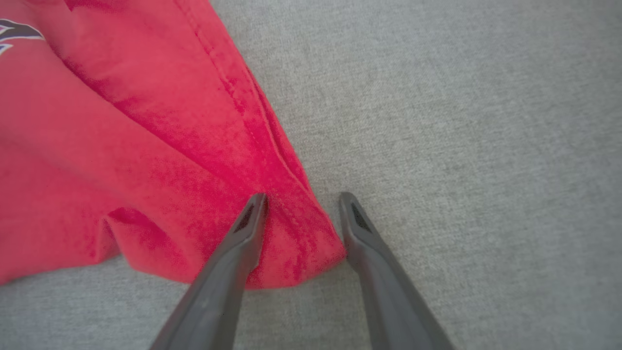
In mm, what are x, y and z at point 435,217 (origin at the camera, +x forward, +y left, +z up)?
(84, -44, -9)

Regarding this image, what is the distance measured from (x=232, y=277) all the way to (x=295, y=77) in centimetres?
9.3

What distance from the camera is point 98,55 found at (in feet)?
0.452

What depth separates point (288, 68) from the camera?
0.381 ft

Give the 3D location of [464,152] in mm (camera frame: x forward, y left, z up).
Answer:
(89, -59, 16)

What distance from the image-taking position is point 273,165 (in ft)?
0.346

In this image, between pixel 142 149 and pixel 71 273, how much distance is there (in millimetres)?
65

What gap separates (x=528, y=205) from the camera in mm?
80

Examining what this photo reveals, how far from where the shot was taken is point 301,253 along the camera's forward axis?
0.096 metres

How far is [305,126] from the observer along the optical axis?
4.08 inches

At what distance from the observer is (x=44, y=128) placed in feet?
0.359

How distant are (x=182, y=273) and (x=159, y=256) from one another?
13 millimetres

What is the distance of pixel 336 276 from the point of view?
0.091m

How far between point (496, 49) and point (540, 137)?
4.7 centimetres

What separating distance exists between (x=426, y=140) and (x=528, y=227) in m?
0.046

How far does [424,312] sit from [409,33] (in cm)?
12.3

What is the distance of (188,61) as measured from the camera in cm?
13.1

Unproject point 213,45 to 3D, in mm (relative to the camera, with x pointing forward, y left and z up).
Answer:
(130, 53, 82)

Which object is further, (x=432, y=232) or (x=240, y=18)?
(x=240, y=18)

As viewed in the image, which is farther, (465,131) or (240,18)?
(240,18)
